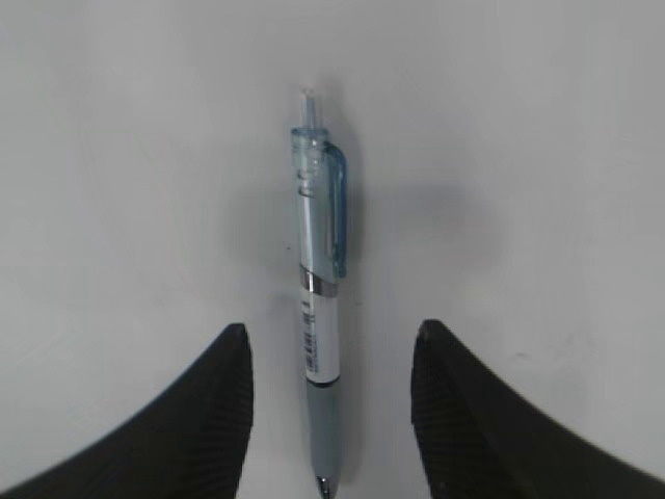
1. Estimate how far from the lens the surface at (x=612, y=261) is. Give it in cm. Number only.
16.4
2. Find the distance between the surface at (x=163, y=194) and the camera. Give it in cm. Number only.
16.1
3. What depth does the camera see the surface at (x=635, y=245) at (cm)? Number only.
16.2
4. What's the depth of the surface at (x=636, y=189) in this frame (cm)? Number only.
15.6
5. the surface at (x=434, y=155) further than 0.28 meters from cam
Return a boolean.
false
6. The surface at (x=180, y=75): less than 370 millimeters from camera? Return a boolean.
true
